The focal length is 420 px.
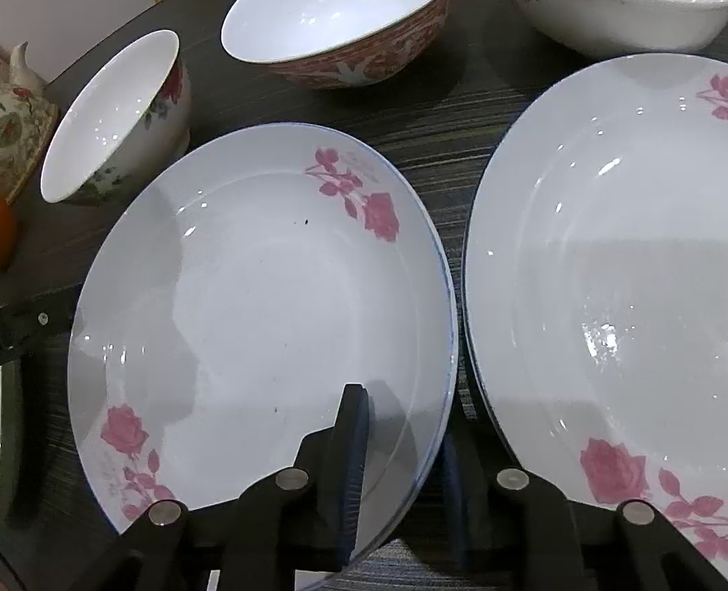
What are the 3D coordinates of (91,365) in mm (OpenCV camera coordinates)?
(-126, 32, 162)

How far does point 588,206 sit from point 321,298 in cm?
9.7

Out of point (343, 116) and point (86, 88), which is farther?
point (86, 88)

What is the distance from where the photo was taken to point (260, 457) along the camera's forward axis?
0.464 feet

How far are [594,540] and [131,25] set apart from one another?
56.7 cm

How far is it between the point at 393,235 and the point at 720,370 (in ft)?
0.388

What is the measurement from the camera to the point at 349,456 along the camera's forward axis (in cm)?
8.9

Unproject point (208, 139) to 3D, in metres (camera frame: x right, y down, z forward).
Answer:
(-0.089, -0.087, 0.215)

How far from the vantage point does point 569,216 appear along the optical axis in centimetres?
11.9

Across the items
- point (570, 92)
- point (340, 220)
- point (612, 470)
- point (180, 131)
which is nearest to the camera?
point (612, 470)

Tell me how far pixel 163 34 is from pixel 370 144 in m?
0.145

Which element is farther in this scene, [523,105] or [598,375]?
[523,105]

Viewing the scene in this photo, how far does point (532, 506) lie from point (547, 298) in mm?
66

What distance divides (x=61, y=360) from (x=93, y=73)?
1.100ft

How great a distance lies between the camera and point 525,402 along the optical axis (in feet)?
0.320

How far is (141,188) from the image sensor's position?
0.196 meters

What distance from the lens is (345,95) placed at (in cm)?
18.9

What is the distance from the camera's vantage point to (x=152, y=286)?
177 mm

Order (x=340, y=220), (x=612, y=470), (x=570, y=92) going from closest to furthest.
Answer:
(x=612, y=470) → (x=570, y=92) → (x=340, y=220)

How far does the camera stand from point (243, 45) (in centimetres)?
15.9

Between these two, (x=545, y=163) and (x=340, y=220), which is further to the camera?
(x=340, y=220)

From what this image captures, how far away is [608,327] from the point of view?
0.112m

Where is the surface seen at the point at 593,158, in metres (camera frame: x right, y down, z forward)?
(0.075, -0.045, 0.118)
